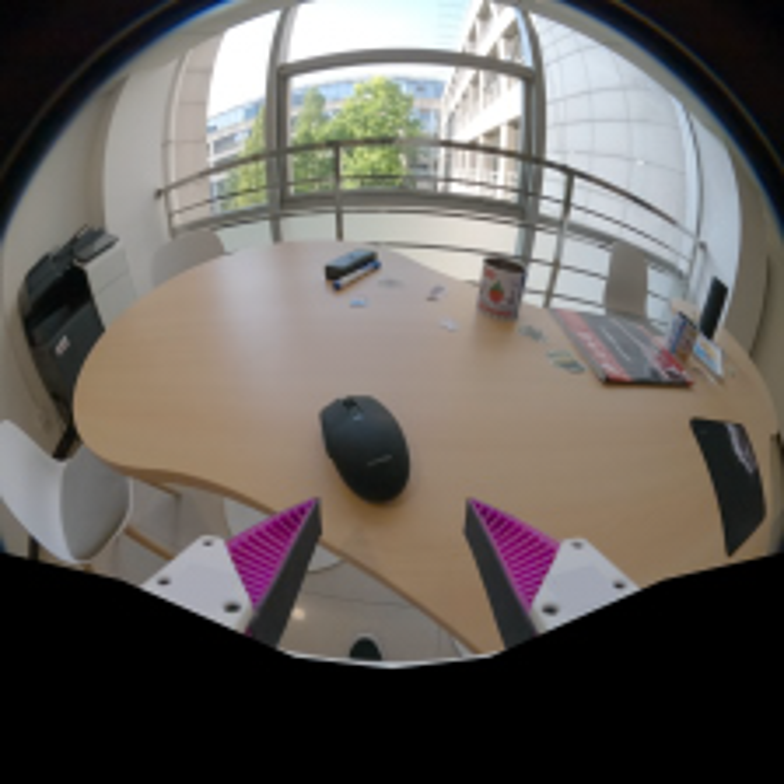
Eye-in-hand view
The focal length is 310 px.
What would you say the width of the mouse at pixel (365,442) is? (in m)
That'd be about 0.06 m.

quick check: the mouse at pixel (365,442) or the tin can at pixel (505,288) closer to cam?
That would be the mouse.

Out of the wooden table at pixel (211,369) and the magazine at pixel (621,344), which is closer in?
Looks like the wooden table.

